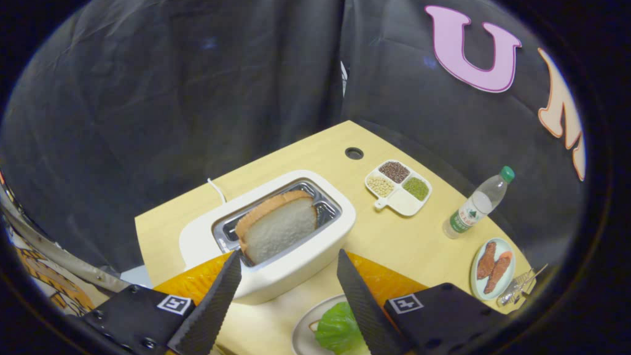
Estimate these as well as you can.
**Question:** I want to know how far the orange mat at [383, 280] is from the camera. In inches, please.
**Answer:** 3.7 inches

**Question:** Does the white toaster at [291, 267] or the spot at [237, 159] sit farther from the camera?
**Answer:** the spot at [237, 159]

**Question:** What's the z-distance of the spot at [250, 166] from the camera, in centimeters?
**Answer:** 53.1 centimeters

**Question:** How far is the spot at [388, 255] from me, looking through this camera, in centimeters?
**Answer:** 36.8 centimeters

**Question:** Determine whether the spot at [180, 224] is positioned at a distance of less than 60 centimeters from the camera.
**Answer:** yes

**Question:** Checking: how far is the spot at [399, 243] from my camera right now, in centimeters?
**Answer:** 38.5 centimeters

